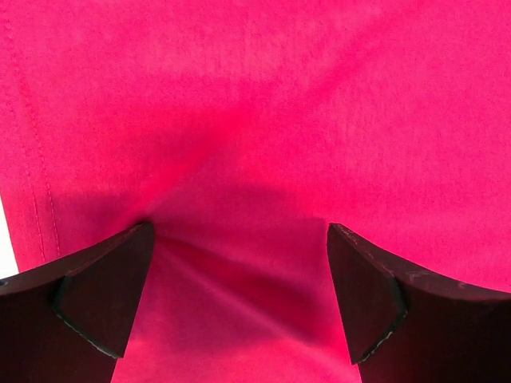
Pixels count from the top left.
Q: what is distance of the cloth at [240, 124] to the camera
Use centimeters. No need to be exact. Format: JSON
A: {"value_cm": 14}
